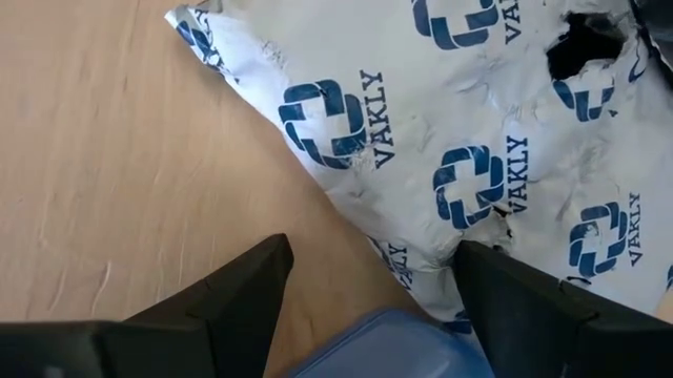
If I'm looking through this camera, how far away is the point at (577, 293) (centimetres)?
6.9 centimetres.

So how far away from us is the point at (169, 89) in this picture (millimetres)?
97 millimetres.

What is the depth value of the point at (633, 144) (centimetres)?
10.6 centimetres.

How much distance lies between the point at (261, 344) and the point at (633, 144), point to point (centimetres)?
12.6 centimetres.

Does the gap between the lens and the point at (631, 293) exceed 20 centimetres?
No.

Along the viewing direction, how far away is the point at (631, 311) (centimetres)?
6.2 centimetres.

